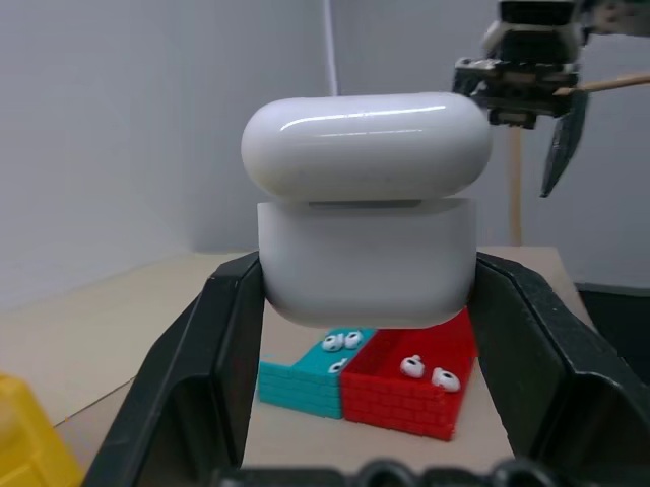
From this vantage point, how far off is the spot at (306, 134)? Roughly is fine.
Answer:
Approximately 7 centimeters.
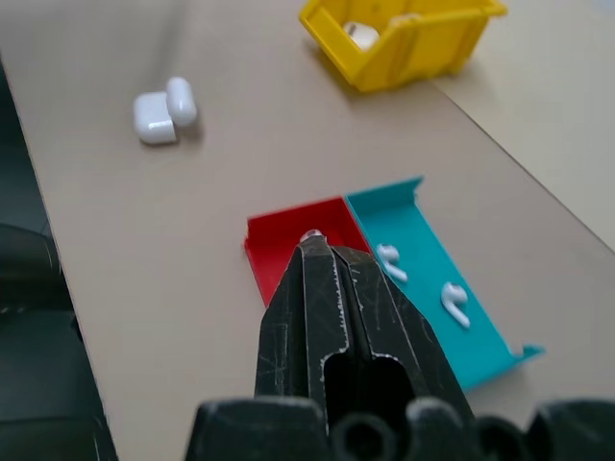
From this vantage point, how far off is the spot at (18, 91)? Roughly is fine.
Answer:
Approximately 34 centimeters.
